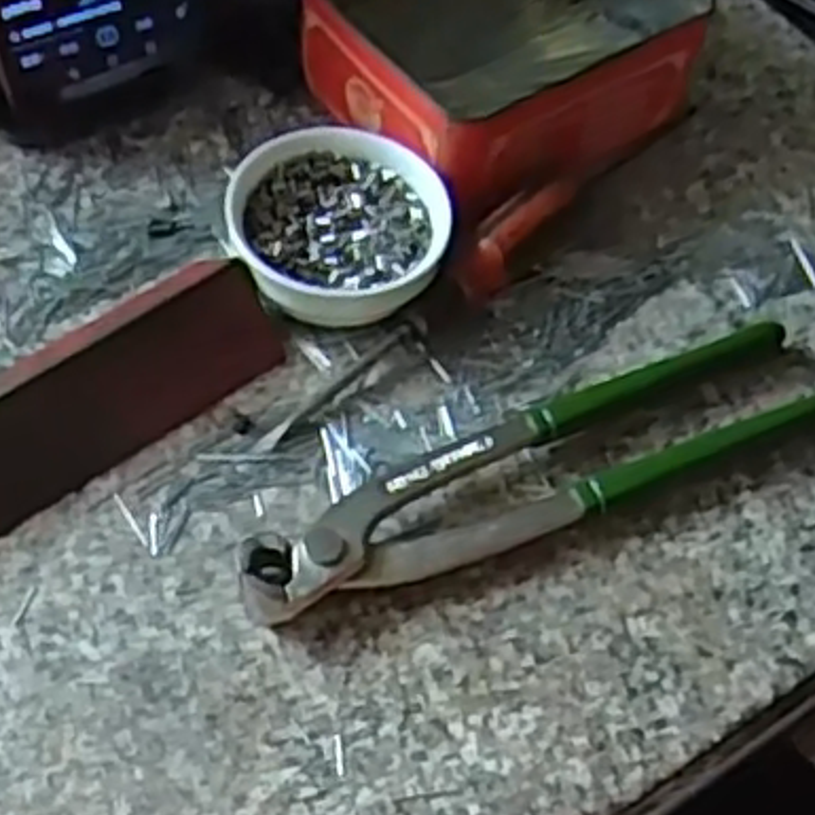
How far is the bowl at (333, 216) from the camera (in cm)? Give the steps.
Edge pixels: (223, 223), (453, 223)
Real size ≈ 7.6 cm
Size in the image = 453 − 223 = 230 px
Focal length ≈ 1220 px
Distance from the camera = focal length × real size ÷ size in the image = 1220 × 7.6 ÷ 230 = 40.3 cm
